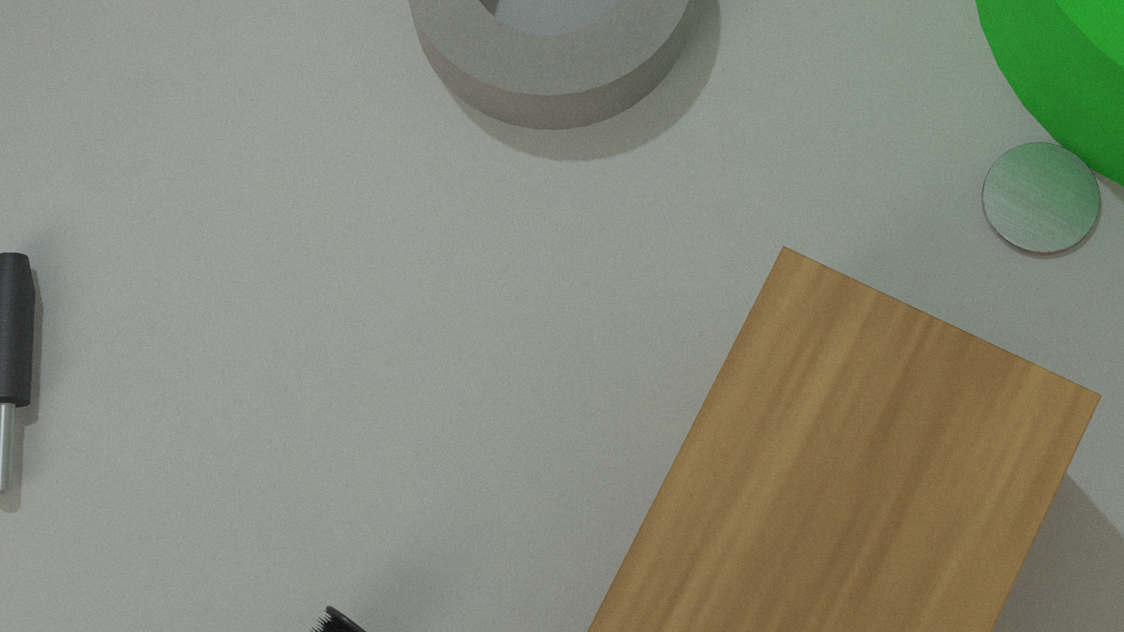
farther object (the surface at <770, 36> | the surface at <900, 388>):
The surface at <770, 36>
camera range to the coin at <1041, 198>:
474 mm
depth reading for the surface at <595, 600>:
458 mm
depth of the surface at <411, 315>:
475 mm
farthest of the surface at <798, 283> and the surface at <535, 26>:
The surface at <535, 26>
